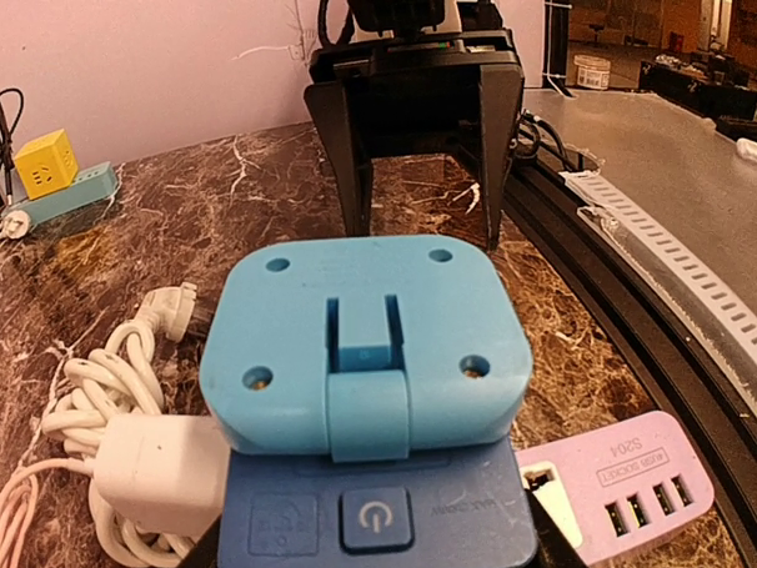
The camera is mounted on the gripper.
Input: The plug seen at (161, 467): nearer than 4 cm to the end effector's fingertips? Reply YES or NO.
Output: NO
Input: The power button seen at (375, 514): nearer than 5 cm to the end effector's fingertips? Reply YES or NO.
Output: YES
